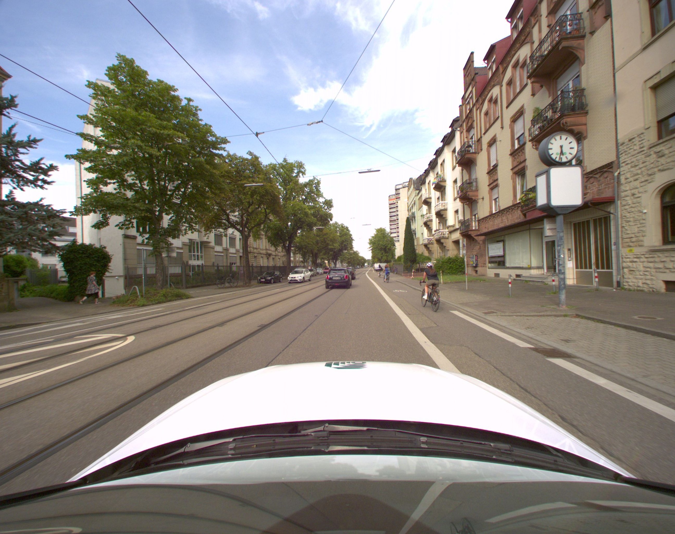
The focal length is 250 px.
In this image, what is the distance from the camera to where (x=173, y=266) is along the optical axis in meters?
28.4

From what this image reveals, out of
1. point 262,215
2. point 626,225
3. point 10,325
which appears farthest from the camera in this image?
point 262,215

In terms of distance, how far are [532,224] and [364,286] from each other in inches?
439

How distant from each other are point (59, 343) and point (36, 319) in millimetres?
7026

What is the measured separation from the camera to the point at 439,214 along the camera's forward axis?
1318 inches

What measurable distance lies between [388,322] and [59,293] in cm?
2101

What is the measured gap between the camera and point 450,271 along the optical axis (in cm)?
2602

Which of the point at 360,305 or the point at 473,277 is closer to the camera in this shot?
the point at 360,305

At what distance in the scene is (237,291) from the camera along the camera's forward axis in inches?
743

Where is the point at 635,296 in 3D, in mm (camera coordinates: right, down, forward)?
(9527, 974, 8195)

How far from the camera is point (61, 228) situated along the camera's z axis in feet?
37.1

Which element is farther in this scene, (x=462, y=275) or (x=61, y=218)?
(x=462, y=275)

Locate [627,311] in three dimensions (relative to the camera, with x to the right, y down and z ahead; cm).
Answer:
(708, 113, 626)

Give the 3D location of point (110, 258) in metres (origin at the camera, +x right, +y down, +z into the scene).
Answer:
(-13.86, -0.44, 15.11)

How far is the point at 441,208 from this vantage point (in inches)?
1332

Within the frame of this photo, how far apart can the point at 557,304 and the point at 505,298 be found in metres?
2.17

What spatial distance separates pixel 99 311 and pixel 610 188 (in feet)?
74.3

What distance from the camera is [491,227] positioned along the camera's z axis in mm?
20633

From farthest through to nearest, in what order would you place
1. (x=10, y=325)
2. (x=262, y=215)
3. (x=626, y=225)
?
1. (x=262, y=215)
2. (x=626, y=225)
3. (x=10, y=325)

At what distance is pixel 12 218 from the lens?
395 inches

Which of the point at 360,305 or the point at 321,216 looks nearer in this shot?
the point at 360,305

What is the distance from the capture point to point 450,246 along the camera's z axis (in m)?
30.6

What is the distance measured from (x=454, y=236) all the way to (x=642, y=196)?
66.8 feet
